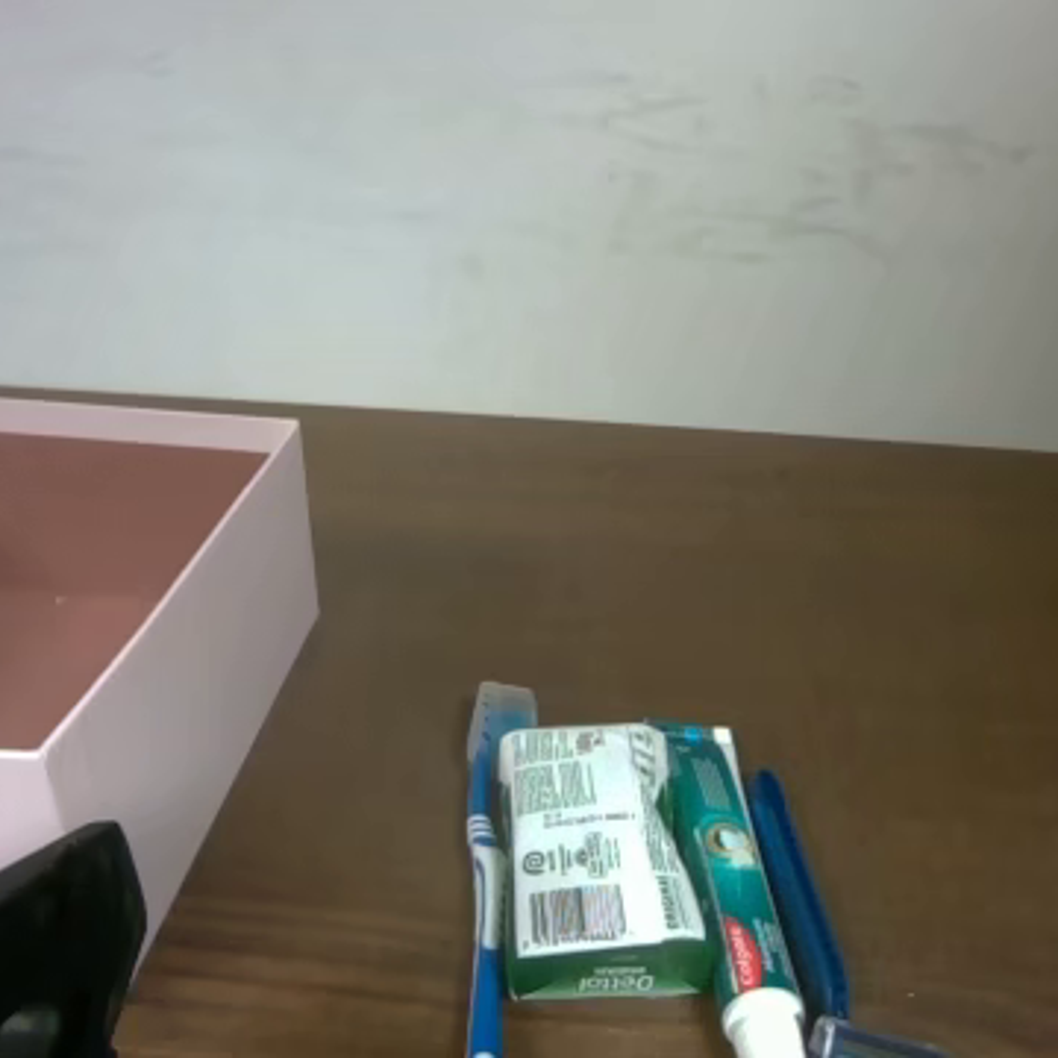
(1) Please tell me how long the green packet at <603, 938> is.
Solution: 3.3 in
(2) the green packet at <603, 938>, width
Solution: 1.9 in
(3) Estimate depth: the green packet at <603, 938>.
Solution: 9.9 in
